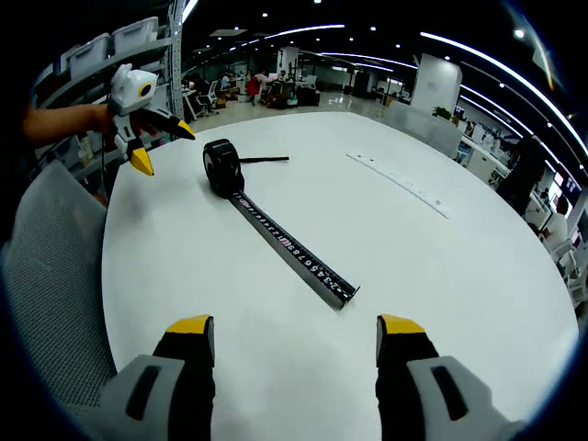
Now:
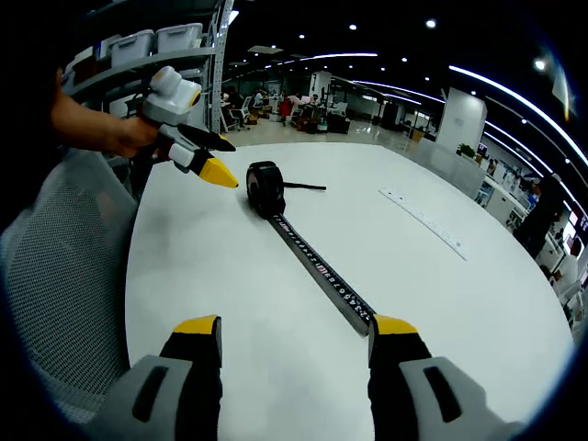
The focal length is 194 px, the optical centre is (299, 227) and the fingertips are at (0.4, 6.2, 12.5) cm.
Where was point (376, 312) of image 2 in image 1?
[350, 282]
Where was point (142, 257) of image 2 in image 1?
[115, 261]
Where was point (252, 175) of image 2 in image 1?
[206, 156]
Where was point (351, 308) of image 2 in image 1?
[319, 280]
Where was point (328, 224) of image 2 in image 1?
[292, 195]
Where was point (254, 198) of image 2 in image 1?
[213, 179]
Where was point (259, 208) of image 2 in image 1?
[217, 187]
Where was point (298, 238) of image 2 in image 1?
[258, 212]
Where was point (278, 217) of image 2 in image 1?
[238, 194]
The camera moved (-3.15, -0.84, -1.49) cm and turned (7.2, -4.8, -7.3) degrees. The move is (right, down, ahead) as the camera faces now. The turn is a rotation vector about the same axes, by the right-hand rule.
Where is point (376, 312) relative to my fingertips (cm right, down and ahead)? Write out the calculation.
In image 1: (350, 282)
Lens distortion: too large to triangulate
Depth ≈ 21.3 cm
Right of the camera ≈ 9.6 cm
Down from the camera ≈ 10.7 cm
From the fingertips = (right, down, depth) − fingertips = (9.6, 10.7, 21.3) − (0.4, 6.2, 12.5) = (9.2, 4.5, 8.8) cm
Would closing now pinch that exact spot? no
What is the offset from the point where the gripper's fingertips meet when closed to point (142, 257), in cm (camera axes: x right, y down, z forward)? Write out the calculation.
In image 1: (115, 261)
Lens distortion: too large to triangulate
Depth ≈ 22.3 cm
Right of the camera ≈ -24.1 cm
Down from the camera ≈ 4.6 cm
From the fingertips = (right, down, depth) − fingertips = (-24.1, 4.6, 22.3) − (0.4, 6.2, 12.5) = (-24.5, -1.6, 9.8) cm
Would closing now pinch that exact spot? no
